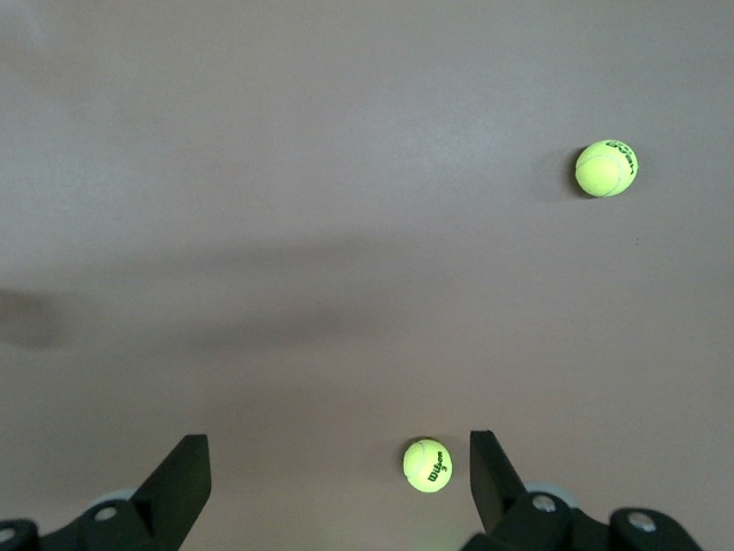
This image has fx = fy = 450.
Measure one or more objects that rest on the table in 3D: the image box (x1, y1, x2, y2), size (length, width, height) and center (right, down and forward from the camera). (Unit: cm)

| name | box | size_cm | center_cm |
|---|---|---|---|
| yellow tennis ball | [576, 140, 639, 197] | [6.2, 6.0, 5.9] | [28.1, -12.8, 53.2] |
| yellow tennis ball | [404, 439, 452, 492] | [6.3, 5.6, 6.0] | [8.4, 25.7, 61.3] |

